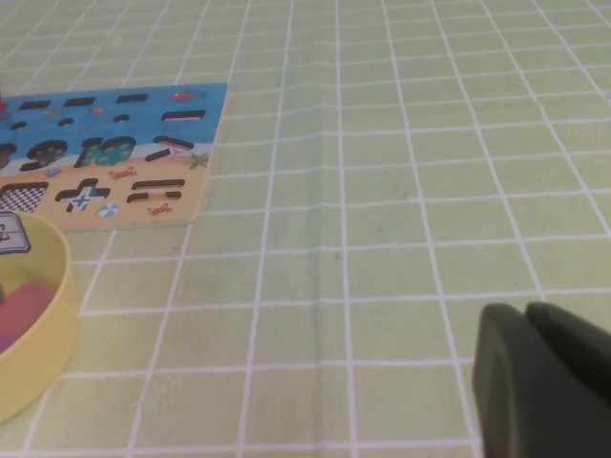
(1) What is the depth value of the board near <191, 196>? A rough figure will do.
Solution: ~0.38m
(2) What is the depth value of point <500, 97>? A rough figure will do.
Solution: ~0.43m
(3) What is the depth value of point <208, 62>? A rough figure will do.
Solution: ~0.53m
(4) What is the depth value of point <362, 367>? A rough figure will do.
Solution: ~0.27m
